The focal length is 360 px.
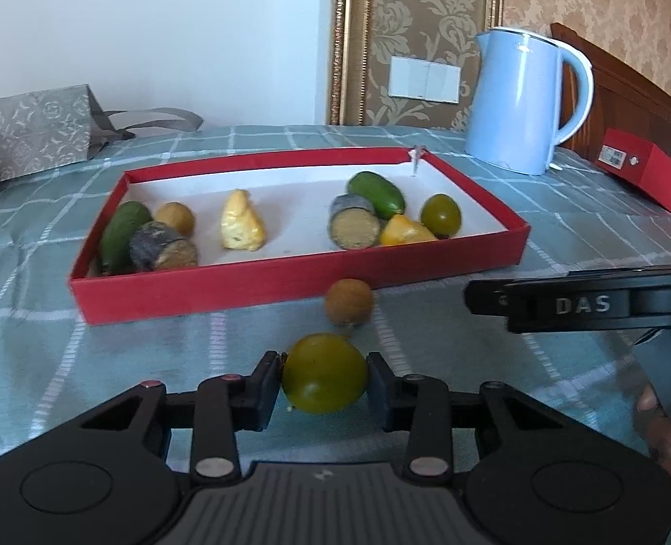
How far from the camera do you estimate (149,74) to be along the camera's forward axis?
0.631 m

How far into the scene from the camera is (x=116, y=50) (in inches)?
22.61

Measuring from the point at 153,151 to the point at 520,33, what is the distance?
1.927 feet

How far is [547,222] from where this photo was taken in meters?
0.357

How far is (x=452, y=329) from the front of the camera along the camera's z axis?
20.7 cm

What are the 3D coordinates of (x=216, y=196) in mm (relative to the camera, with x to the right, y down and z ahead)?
(-112, -72, 329)

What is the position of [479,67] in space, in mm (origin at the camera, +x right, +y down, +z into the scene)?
(346, -485, 722)

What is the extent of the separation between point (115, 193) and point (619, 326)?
34.9cm

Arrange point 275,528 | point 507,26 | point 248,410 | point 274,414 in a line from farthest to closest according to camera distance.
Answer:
point 507,26, point 274,414, point 248,410, point 275,528

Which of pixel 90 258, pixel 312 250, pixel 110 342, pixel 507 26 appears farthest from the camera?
pixel 507 26

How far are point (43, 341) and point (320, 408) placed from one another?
17.2 cm

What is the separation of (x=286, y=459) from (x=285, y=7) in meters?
0.822

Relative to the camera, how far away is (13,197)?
0.335 meters

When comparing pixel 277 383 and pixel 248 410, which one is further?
pixel 277 383

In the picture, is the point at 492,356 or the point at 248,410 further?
the point at 492,356

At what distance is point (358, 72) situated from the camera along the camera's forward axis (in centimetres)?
66.6

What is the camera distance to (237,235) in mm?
245

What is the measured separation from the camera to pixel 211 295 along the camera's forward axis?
0.641 feet

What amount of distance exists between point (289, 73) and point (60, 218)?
1.980 ft

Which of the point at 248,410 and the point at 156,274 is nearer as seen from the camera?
the point at 248,410

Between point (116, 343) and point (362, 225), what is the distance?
0.179 meters

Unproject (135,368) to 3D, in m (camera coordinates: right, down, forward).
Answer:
(-0.102, 0.050, 0.164)

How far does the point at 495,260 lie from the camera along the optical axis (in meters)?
0.255
